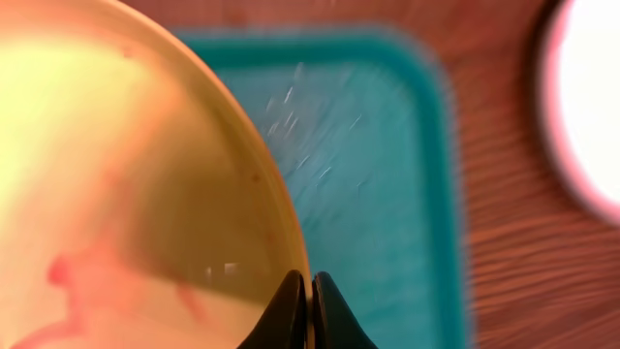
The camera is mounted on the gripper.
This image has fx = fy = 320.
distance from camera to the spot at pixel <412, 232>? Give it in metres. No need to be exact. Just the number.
0.19
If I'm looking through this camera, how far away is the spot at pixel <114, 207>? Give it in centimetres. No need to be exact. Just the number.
13
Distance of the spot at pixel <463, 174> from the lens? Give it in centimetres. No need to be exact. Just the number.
20
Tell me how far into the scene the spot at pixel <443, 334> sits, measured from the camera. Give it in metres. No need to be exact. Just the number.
0.19
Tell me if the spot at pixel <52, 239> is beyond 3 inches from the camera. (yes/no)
yes
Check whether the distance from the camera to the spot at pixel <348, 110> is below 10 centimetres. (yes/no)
no
